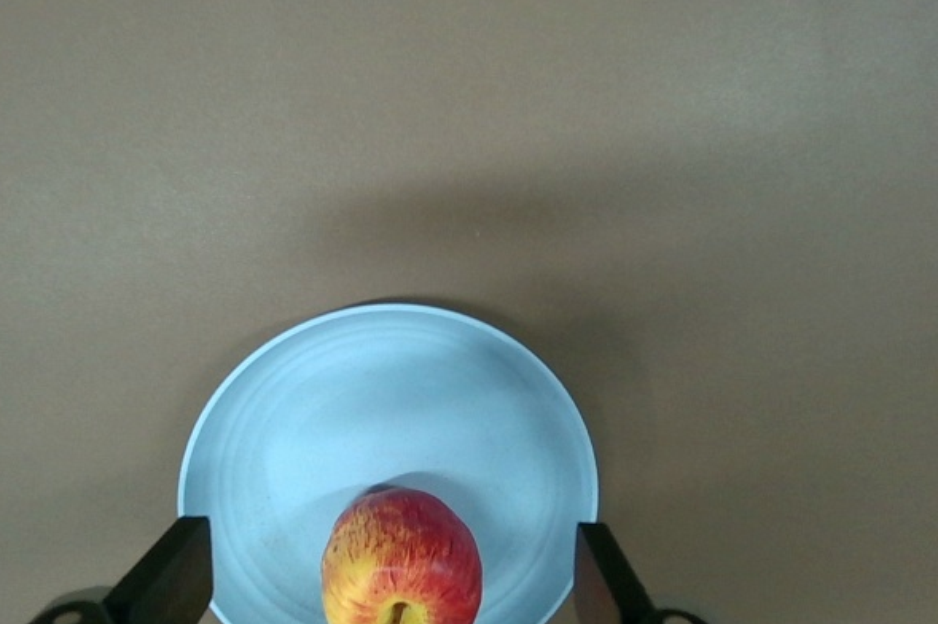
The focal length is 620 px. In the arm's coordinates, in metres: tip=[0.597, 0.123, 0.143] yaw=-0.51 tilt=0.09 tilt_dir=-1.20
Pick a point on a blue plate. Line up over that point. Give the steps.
Blue plate: pixel (416, 397)
Going straight down, the gripper lands at: (391, 410)
Offset right in the picture: about 0.012 m
Offset up in the picture: about 0.007 m
Picture right, in the arm's axes = (cos(yaw), sin(yaw)) = (cos(-0.51), sin(-0.51)) = (0.873, -0.488)
Picture up, in the arm's axes = (-sin(yaw), cos(yaw)) = (0.488, 0.873)
Move = offset right * picture right + offset up * picture up = 0.012 * (0.873, -0.488) + 0.007 * (0.488, 0.873) = (0.014, 0.000) m
Goal = tip + move = (0.597, 0.123) + (0.014, 0.000) = (0.611, 0.123) m
Distance to move = sqrt(0.014^2 + 0.000^2) = 0.014 m
Already lined up (within 0.02 m)? 0.014 < 0.02, so yes
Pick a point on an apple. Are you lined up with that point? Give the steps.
Apple: pixel (402, 564)
Going straight down, the gripper lands at: (391, 410)
Offset right in the picture: about 0.002 m
Offset up in the picture: about -0.051 m
Picture right, in the arm's axes = (cos(yaw), sin(yaw)) = (cos(-0.51), sin(-0.51)) = (0.873, -0.488)
Picture up, in the arm's axes = (-sin(yaw), cos(yaw)) = (0.488, 0.873)
Move = offset right * picture right + offset up * picture up = 0.002 * (0.873, -0.488) + (-0.051) * (0.488, 0.873) = (-0.023, -0.045) m
Goal = tip + move = (0.597, 0.123) + (-0.023, -0.045) = (0.574, 0.078) m
Distance to move = sqrt((-0.023)^2 + (-0.045)^2) = 0.051 m
Lined up (within 0.02 m)? 0.051 >= 0.02, so no
